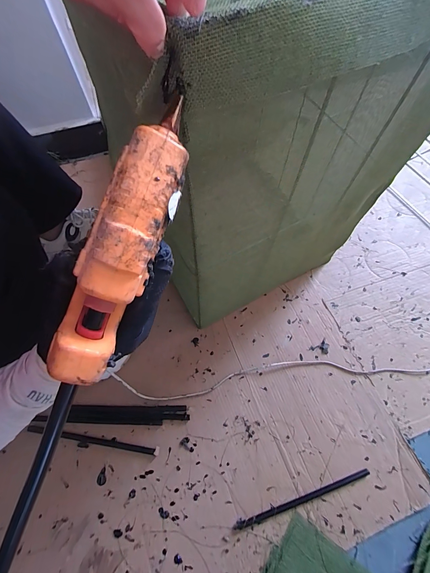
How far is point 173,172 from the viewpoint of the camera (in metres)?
0.162

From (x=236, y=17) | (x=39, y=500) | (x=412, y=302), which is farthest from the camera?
(x=412, y=302)

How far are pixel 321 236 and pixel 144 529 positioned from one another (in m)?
0.639

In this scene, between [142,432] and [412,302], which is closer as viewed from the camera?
[142,432]

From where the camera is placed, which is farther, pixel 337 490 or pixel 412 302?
pixel 412 302

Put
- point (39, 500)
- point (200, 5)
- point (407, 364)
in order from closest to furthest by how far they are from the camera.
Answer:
point (200, 5) < point (39, 500) < point (407, 364)

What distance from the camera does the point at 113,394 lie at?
58.7 centimetres

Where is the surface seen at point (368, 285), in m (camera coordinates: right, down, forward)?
(0.396, -0.003, 0.711)

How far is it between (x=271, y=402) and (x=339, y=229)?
38.9 centimetres

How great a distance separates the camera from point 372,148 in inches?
13.81

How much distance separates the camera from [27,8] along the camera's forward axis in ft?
1.800

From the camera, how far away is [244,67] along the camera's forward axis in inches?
6.58

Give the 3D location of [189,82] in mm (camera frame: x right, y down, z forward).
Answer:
(-16, -124, 168)

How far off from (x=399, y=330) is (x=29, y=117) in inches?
42.04

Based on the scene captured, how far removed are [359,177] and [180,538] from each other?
26.78 inches

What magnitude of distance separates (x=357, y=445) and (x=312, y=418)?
3.84 inches

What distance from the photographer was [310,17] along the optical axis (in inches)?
6.43

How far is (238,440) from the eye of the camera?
563 mm

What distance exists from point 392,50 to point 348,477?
651 millimetres

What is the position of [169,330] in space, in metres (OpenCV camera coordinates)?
(-0.108, 0.104, 0.655)

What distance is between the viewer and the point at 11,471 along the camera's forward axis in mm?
540

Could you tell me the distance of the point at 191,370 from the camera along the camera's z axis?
2.028 feet

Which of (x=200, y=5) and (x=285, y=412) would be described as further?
(x=285, y=412)
